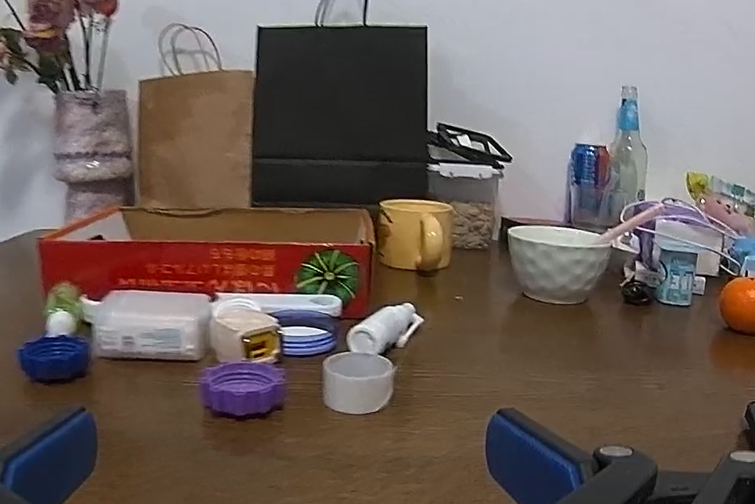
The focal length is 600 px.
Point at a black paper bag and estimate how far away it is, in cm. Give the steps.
Pixel: (342, 114)
Edge pixels: (255, 86), (426, 86)
Size in the image = 426 - 255 = 171 px
Physical size: about 24.8 cm
Distance from the camera = focal length * physical size / size in the image = 600 * 24.8 / 171 = 87.0 cm
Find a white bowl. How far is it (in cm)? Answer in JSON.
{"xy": [559, 263], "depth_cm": 56.9}
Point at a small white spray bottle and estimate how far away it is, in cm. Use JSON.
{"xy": [382, 327], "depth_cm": 46.0}
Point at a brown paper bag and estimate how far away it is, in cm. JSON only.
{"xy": [197, 138], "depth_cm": 91.7}
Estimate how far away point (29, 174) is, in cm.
104.6
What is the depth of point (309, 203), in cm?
86.8
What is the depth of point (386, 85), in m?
0.813
